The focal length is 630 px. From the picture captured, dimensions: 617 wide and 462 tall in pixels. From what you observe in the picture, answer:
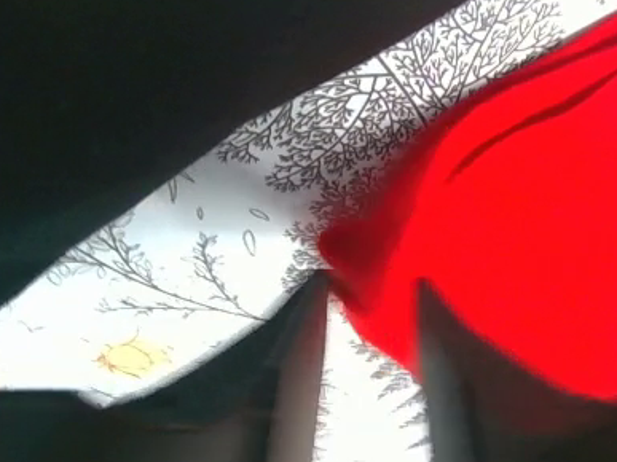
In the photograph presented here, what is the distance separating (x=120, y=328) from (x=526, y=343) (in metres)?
0.124

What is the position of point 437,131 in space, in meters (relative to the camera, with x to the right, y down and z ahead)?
(0.031, -0.024, 0.148)

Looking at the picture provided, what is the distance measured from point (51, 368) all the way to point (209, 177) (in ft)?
0.256

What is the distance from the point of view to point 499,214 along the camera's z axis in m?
0.167

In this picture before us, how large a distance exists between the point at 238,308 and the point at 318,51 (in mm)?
111

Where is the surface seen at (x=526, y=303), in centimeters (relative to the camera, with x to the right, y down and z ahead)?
(6.7, 2.2, 18.8)

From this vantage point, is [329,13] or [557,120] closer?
[329,13]

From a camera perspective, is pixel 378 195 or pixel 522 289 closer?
pixel 378 195

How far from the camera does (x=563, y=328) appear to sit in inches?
7.79

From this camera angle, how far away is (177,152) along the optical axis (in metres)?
0.100

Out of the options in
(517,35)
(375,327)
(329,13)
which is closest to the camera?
(329,13)

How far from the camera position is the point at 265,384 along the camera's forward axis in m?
0.083

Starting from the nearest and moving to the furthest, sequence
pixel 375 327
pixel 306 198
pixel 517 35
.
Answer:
pixel 517 35
pixel 306 198
pixel 375 327

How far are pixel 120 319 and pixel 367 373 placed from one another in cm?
8.0

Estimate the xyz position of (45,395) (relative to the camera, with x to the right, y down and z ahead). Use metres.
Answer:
(-0.014, 0.009, 0.036)

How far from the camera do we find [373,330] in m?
0.184

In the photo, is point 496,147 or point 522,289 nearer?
point 496,147

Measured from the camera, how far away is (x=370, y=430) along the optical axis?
23.3 cm

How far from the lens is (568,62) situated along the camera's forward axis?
0.142 meters

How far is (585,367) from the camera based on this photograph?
0.691ft

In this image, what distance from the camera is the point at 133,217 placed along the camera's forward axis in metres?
0.152
